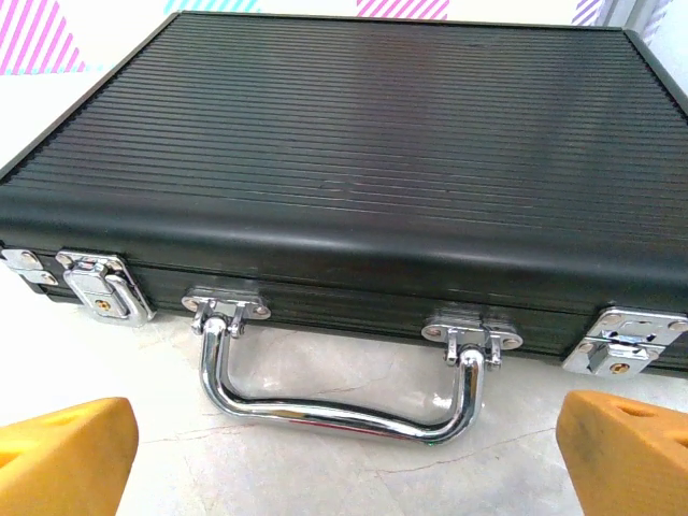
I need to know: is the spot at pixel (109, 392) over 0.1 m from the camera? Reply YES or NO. YES
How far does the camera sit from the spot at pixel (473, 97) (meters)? 0.199 m
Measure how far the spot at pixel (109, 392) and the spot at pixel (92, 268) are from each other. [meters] 0.054 m
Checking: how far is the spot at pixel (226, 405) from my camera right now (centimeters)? 16.0 cm
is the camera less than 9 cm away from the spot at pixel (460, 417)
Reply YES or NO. NO
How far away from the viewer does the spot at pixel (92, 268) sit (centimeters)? 15.8 cm
